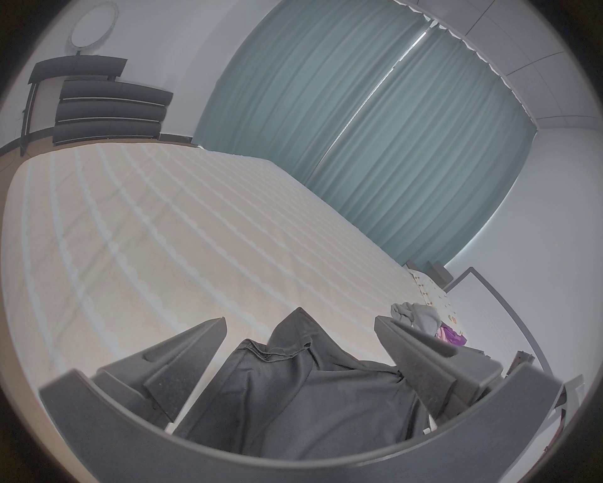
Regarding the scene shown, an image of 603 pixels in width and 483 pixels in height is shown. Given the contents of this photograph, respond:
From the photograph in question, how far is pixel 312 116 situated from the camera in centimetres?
126.8

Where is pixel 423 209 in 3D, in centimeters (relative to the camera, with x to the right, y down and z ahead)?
(116.0, -29.7, 129.7)

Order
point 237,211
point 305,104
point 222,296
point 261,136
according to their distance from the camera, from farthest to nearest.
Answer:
point 261,136 > point 305,104 > point 237,211 > point 222,296

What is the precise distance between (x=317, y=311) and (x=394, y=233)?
146.0 centimetres

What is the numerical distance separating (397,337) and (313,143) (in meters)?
1.61

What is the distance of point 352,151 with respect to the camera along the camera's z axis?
1.30 metres

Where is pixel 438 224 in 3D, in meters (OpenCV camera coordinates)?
(1.354, -0.167, 1.295)

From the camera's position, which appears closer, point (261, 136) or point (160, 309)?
point (160, 309)

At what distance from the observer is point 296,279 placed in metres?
0.37

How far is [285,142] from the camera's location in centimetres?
143.2

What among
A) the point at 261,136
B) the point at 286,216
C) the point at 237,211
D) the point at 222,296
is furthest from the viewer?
the point at 261,136

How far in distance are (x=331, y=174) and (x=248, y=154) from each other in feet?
3.01

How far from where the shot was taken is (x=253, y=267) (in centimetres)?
31.8

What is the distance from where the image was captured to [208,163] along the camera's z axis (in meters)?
0.55

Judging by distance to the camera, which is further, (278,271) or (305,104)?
(305,104)

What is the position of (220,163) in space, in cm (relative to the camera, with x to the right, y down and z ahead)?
(-34.6, -33.3, 61.6)

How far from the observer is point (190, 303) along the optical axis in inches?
7.57

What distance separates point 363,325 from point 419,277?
107.8 centimetres

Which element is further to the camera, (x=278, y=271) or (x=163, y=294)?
(x=278, y=271)

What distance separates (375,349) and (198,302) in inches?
15.46

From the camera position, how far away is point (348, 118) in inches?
47.05

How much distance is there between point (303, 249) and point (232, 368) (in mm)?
362

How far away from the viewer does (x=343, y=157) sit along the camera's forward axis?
1.34 m
